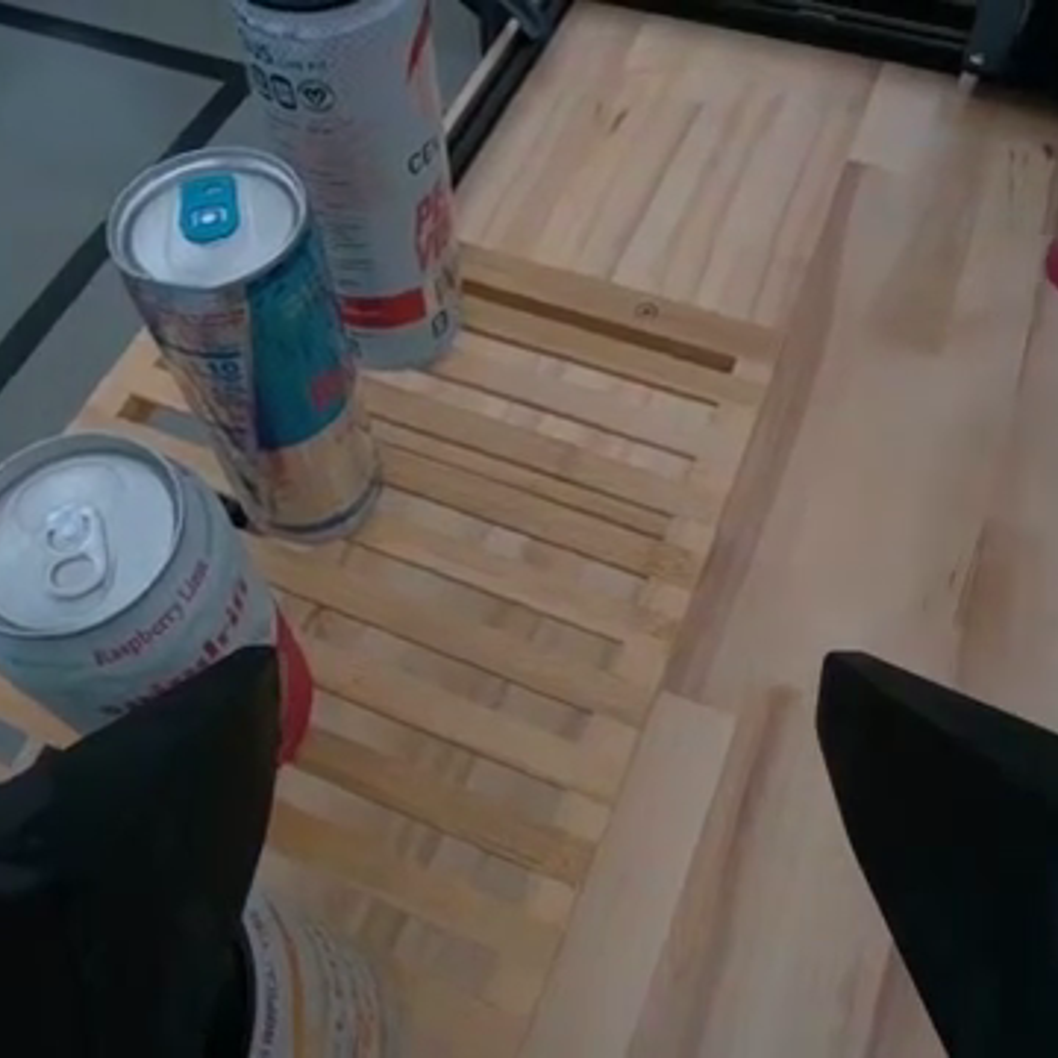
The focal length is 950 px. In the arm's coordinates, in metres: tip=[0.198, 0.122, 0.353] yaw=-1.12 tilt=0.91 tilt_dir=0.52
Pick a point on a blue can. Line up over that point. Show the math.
Blue can: at (218, 251)
Spot straight below the gripper: (588, 1018)
Error right in the image ≈ -0.082 m
Error up in the image ≈ 0.143 m
Image right, in the arm's axes = (cos(yaw), sin(yaw)) = (cos(-1.12), sin(-1.12)) = (0.436, -0.900)
Image up, in the arm's axes = (-sin(yaw), cos(yaw)) = (0.900, 0.436)
Move = error right × image right + error up × image up = -0.082 × (0.436, -0.900) + 0.143 × (0.900, 0.436) = (0.093, 0.136) m
New position = tip + move = (0.198, 0.122) + (0.093, 0.136) = (0.291, 0.258) m
Length of the move = √(0.093² + 0.136²) = 0.165 m
Lined up before moving (within 0.02 m)? 0.165 ≥ 0.02, so no
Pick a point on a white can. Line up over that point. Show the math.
White can: at (113, 592)
Spot straight below the gripper: (588, 1018)
Error right in the image ≈ -0.098 m
Error up in the image ≈ 0.057 m
Image right, in the arm's axes = (cos(yaw), sin(yaw)) = (cos(-1.12), sin(-1.12)) = (0.436, -0.900)
Image up, in the arm's axes = (-sin(yaw), cos(yaw)) = (0.900, 0.436)
Move = error right × image right + error up × image up = -0.098 × (0.436, -0.900) + 0.057 × (0.900, 0.436) = (0.009, 0.113) m
New position = tip + move = (0.198, 0.122) + (0.009, 0.113) = (0.207, 0.235) m
Length of the move = √(0.009² + 0.113²) = 0.113 m
Lined up before moving (within 0.02 m)? 0.113 ≥ 0.02, so no
